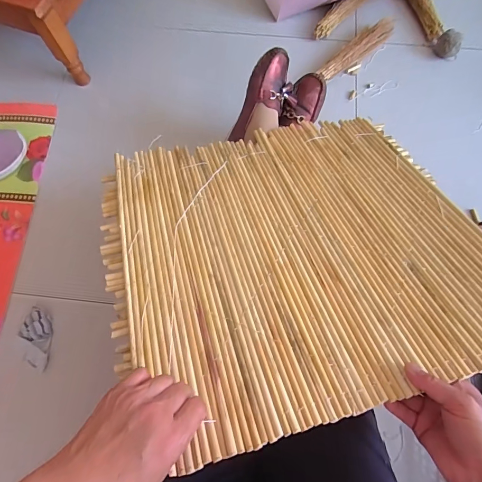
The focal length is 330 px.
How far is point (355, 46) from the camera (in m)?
0.861
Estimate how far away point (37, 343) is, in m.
0.685
